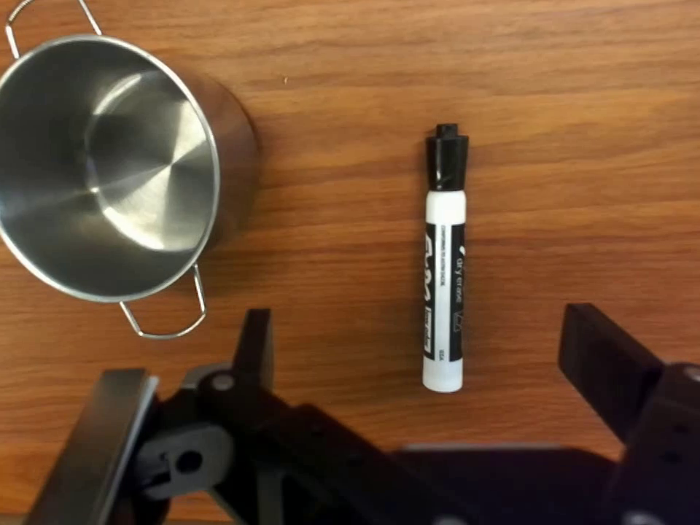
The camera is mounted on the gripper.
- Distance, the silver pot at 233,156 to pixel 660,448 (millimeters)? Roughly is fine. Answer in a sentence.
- In the real scene, the silver pot at 233,156 and pixel 660,448 are separated by 177 mm, point to point.
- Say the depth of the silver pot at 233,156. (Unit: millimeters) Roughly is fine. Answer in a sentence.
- Along the camera's viewing axis, the silver pot at 233,156 is 217 mm out.
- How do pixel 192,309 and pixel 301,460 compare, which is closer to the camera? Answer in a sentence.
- When pixel 192,309 and pixel 301,460 are compared by distance to the camera, the closer is pixel 301,460.
